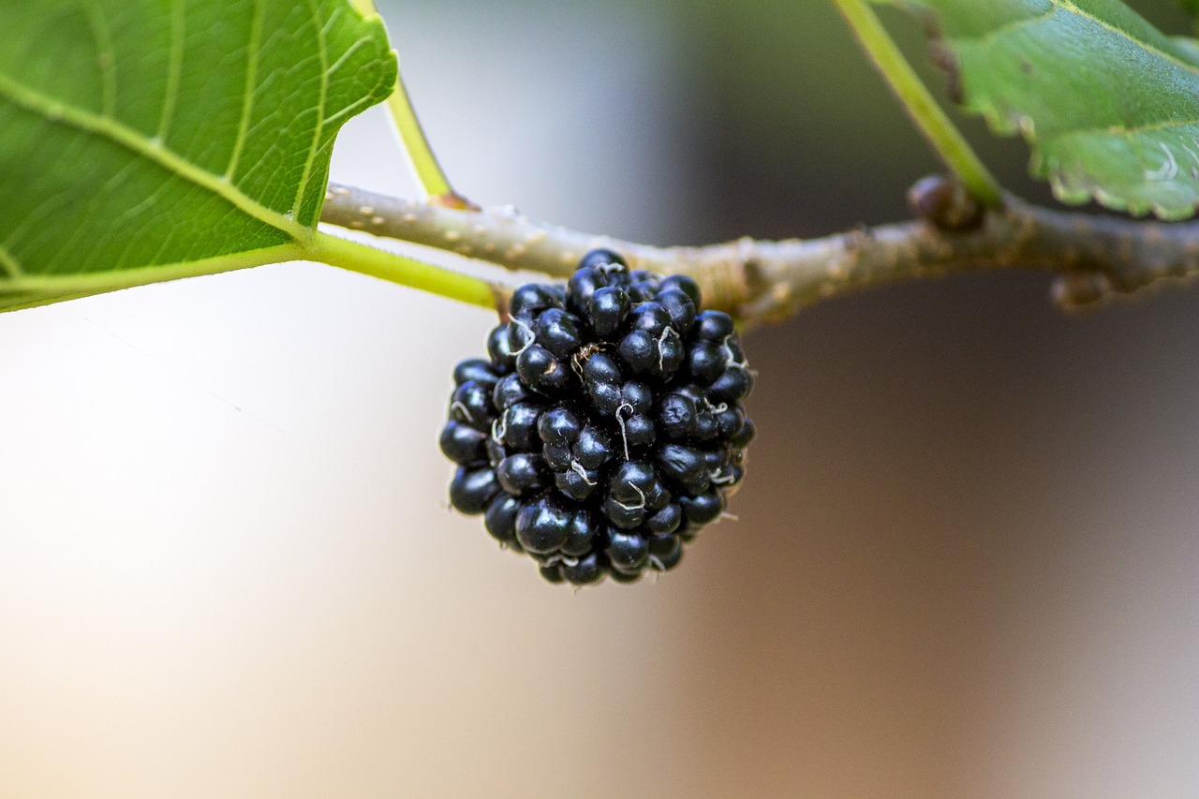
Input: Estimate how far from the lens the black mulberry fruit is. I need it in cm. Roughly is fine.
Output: 5 centimeters
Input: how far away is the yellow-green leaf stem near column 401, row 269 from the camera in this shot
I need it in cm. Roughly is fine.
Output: 6 centimeters
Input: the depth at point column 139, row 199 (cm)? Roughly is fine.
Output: 5 centimeters
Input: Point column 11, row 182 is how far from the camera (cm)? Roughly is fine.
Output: 4 centimeters
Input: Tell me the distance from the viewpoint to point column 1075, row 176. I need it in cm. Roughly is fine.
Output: 6 centimeters
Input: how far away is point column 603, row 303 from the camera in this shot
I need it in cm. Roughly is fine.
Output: 5 centimeters
